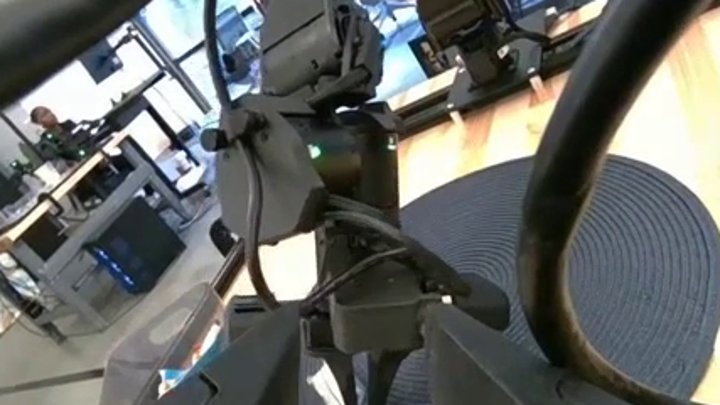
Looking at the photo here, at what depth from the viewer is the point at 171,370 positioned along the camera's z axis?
571mm

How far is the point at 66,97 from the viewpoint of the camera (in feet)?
12.503

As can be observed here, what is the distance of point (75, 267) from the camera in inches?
128.94

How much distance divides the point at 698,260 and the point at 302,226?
259 millimetres

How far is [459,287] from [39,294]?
12.173ft

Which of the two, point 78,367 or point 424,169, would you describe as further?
point 78,367

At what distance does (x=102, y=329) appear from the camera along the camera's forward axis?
10.451 ft

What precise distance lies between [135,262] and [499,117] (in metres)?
3.041

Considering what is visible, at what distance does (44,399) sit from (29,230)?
3.307ft

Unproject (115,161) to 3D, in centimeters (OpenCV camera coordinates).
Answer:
(-176.7, -29.8, 382.7)

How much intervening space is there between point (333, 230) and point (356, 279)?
0.033 m

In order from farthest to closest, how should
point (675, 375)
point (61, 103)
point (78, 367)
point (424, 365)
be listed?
point (61, 103) > point (78, 367) > point (424, 365) > point (675, 375)

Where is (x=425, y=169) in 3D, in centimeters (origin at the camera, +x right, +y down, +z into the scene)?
(7.9, -3.9, 68.5)

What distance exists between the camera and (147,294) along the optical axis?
3225 millimetres

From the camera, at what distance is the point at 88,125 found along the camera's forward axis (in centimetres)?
365.6

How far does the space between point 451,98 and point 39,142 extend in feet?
11.761

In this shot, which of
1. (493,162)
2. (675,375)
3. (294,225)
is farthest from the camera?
(493,162)

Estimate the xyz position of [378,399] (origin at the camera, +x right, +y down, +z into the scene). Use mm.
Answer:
(12, 136, 372)

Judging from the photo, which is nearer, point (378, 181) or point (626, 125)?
point (378, 181)

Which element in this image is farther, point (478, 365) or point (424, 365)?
point (424, 365)

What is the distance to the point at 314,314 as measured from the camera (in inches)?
13.75

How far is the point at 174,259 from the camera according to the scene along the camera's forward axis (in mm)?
3442

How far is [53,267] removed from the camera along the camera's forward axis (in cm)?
308.6
